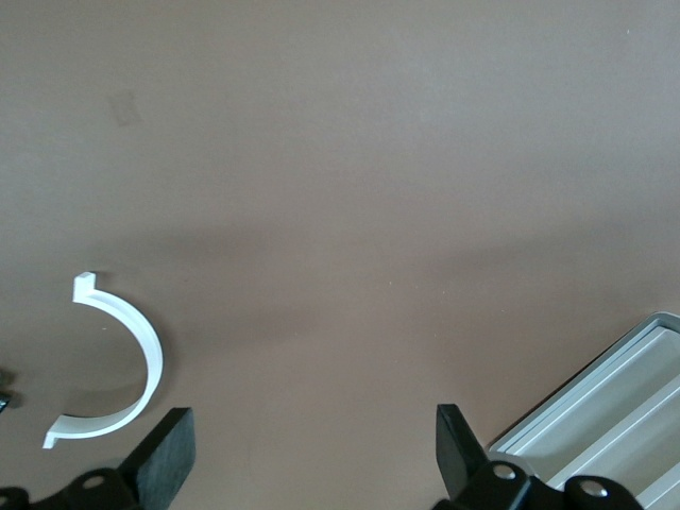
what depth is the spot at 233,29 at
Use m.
about 0.381 m
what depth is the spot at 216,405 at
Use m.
about 0.468 m
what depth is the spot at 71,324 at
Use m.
about 0.426 m
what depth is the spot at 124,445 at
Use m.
about 0.466 m
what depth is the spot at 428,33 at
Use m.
about 0.403 m
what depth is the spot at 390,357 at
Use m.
about 0.482 m
